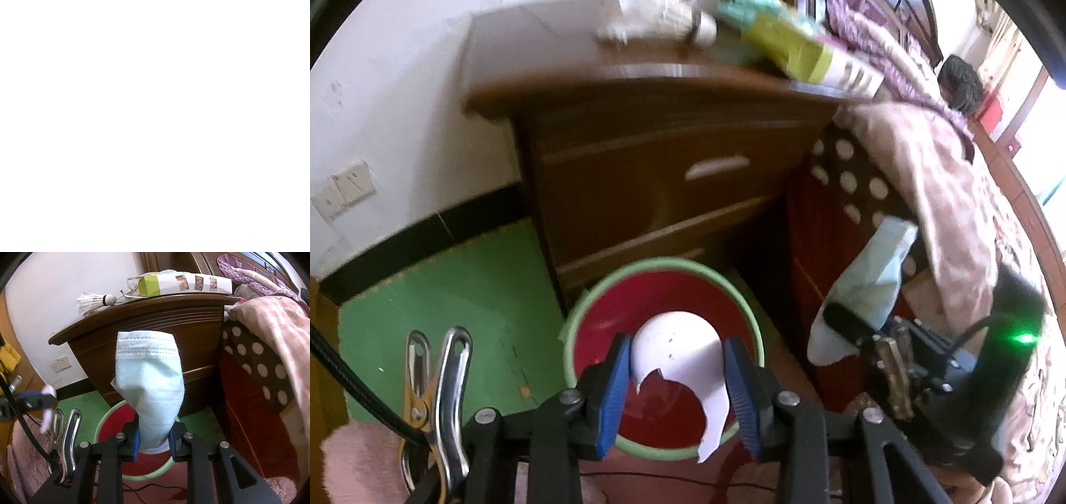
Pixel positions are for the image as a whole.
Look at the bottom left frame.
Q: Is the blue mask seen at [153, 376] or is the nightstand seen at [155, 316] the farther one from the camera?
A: the nightstand
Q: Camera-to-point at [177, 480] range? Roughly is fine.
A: 15 in
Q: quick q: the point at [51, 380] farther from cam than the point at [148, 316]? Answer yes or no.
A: yes
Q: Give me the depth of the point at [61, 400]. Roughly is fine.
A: 31 in
